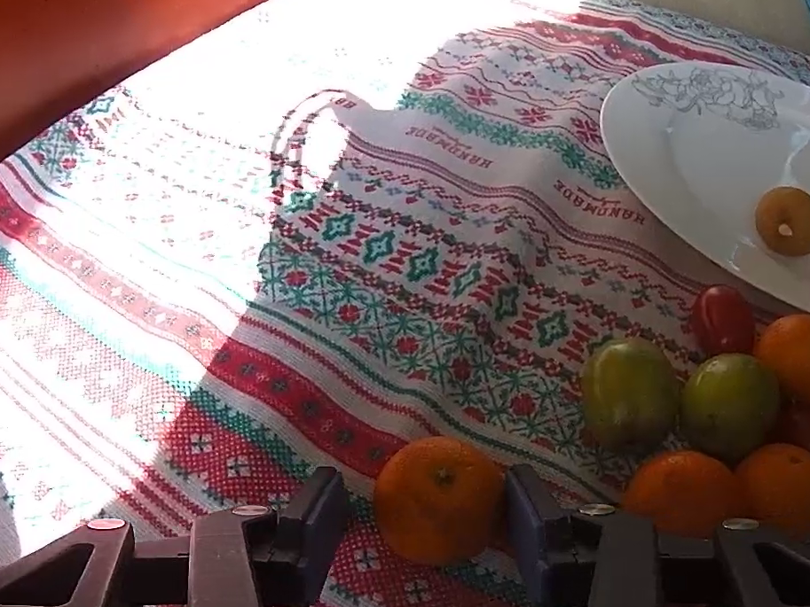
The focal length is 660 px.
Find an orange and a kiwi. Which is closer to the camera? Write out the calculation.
Orange: at (439, 493), depth ≈ 14.5 cm
Kiwi: at (790, 221), depth ≈ 22.0 cm
Comparison: 14.5 < 22.0
Closer to the camera: orange
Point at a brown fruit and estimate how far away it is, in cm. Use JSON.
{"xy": [805, 424], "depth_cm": 17.0}
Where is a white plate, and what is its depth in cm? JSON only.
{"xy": [695, 136], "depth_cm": 28.8}
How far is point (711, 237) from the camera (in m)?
0.227
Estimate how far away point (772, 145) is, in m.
0.291
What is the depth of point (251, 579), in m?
0.081
